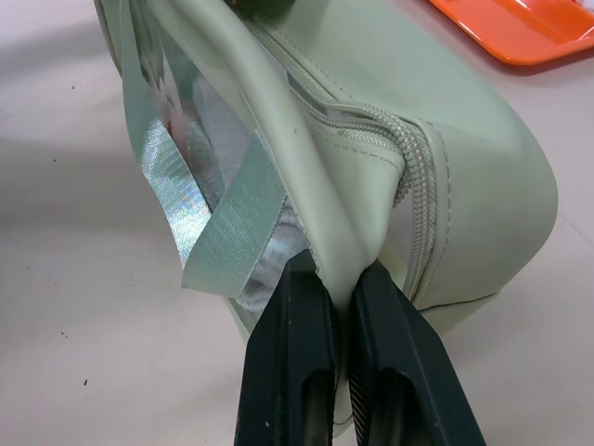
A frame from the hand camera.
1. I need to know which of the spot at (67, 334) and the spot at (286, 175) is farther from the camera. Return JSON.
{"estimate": "spot at (67, 334)"}
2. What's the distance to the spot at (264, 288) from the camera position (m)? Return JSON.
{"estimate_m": 0.134}
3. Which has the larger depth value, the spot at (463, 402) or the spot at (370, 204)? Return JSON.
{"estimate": "spot at (370, 204)"}
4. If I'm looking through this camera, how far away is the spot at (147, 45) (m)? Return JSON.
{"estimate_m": 0.165}
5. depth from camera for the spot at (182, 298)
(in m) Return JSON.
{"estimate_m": 0.216}
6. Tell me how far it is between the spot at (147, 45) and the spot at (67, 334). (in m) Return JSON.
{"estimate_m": 0.162}
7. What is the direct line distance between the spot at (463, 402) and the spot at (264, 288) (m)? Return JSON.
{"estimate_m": 0.085}
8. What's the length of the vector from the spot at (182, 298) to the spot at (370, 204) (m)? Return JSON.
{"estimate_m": 0.164}
